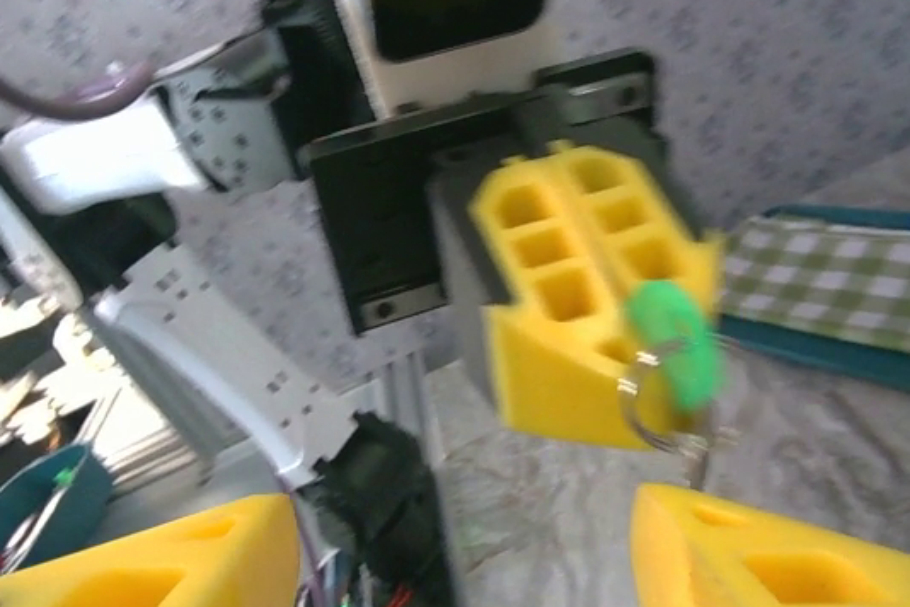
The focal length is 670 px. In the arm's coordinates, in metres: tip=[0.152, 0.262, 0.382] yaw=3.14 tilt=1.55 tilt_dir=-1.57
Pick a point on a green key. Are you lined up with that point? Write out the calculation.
Green key: at (668, 335)
Going straight down, the gripper lands: below the picture
Offset right in the picture ~ 0.038 m
Offset up in the picture ~ 0.028 m
Picture right, in the arm's axes = (cos(yaw), sin(yaw)) = (cos(3.14), sin(3.14)) = (-1.000, 0.002)
Picture up, in the arm's axes = (-sin(yaw), cos(yaw)) = (-0.002, -1.000)
Move = offset right * picture right + offset up * picture up = 0.038 * (-1.000, 0.002) + 0.028 * (-0.002, -1.000) = (-0.038, -0.028) m
New position = tip + move = (0.152, 0.262) + (-0.038, -0.028) = (0.114, 0.234) m
Length of the move = sqrt((-0.038)**2 + (-0.028)**2) = 0.047 m
Lined up (within 0.02 m)? 0.047 >= 0.02, so no
